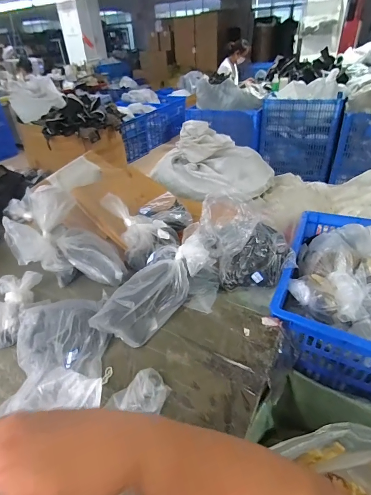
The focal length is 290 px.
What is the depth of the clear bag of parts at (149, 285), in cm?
64.5
